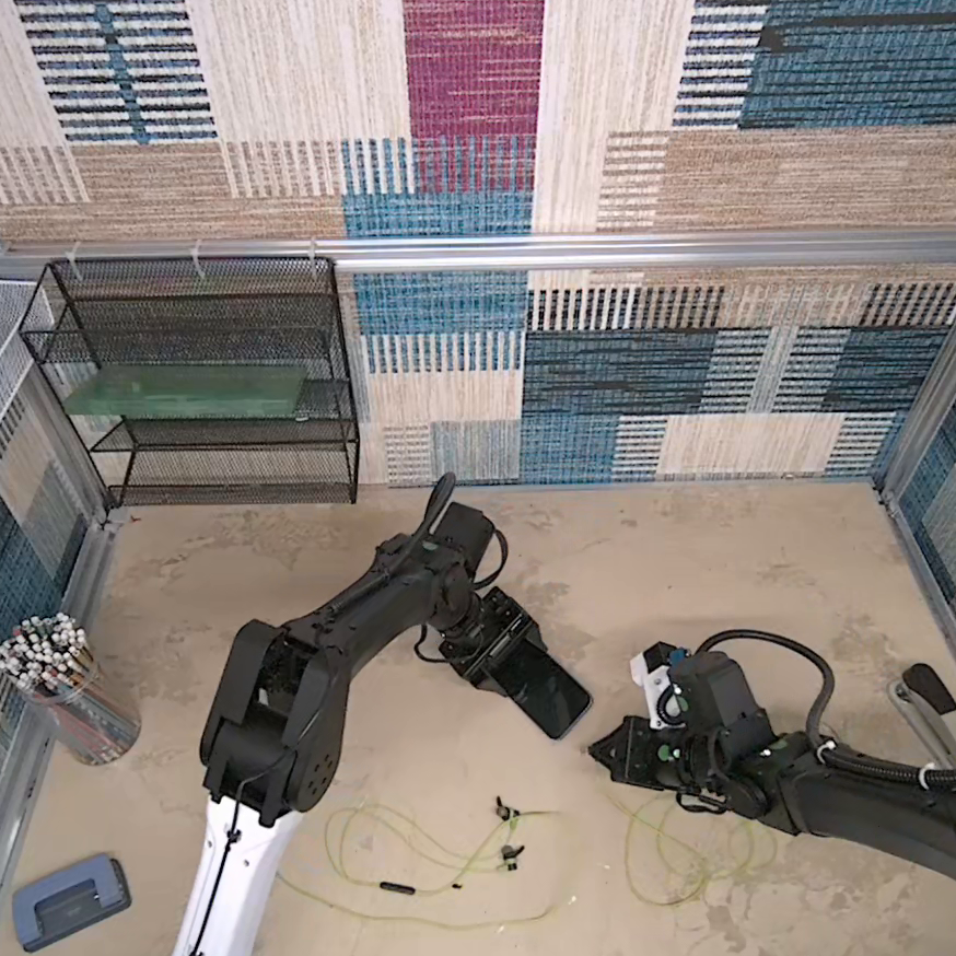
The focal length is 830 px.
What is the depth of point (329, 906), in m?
0.858
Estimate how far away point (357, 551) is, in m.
1.171
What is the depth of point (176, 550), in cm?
117.1
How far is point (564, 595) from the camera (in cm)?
111.8
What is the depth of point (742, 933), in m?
0.838
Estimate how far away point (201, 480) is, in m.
1.253
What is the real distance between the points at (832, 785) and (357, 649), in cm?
37.1
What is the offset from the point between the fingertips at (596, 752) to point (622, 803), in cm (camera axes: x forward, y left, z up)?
1.0, -3.1, -6.0
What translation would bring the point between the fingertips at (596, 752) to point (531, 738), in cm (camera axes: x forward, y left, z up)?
7.3, 6.7, 0.0
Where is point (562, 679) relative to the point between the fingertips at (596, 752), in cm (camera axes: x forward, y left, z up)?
6.3, 3.0, 7.2
